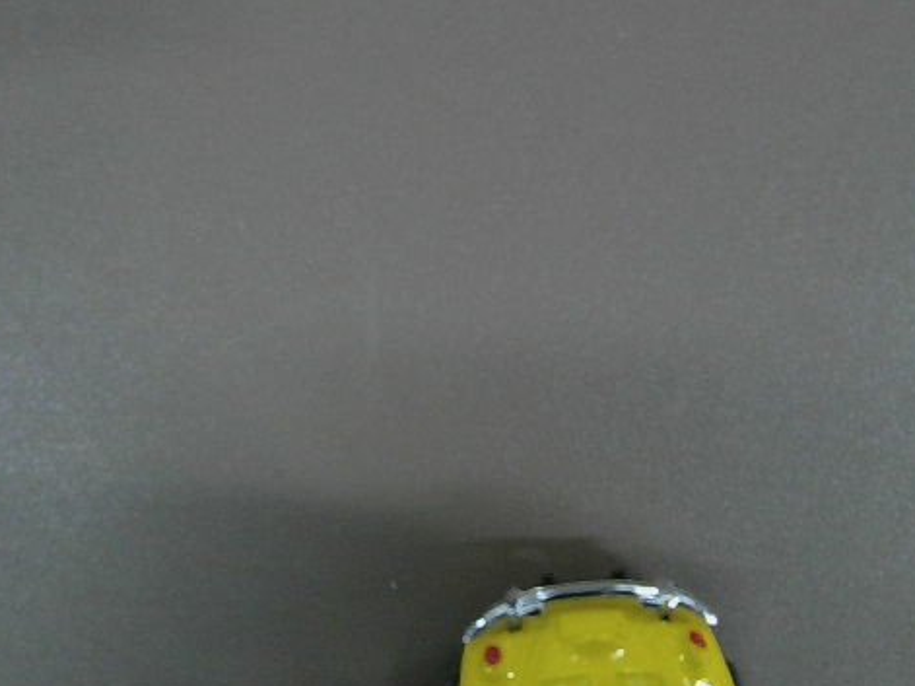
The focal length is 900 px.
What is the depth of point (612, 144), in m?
0.158
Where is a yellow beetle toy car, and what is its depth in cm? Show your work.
Location: (585, 677)
Endpoints: (461, 676), (733, 676)
Apparent size = 733 - 461 = 272 px
Real size ≈ 4.3 cm
Distance from the camera = focal length * real size / apparent size = 900 * 4.3 / 272 = 14.2 cm
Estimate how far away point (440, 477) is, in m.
0.161
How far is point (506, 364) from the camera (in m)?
0.160
